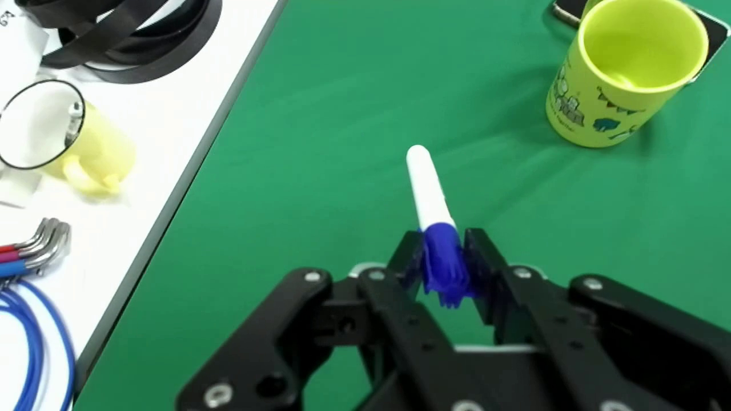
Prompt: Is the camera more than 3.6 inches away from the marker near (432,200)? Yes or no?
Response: Yes.

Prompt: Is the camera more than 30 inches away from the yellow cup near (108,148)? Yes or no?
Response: No.

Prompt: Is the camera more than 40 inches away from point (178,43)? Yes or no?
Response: No.

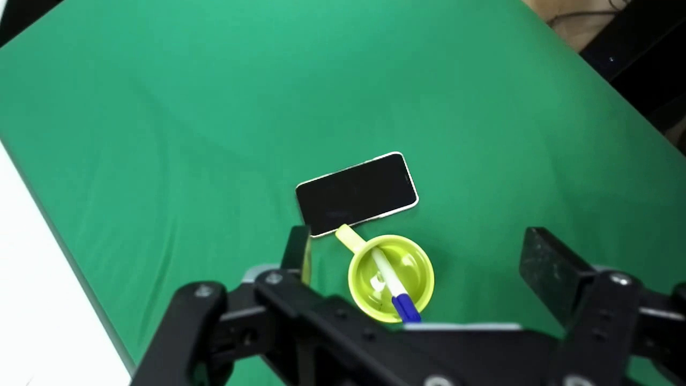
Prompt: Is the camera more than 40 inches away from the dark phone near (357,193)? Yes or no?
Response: No.

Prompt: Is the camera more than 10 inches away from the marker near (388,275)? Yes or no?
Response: Yes.

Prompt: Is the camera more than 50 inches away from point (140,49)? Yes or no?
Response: No.

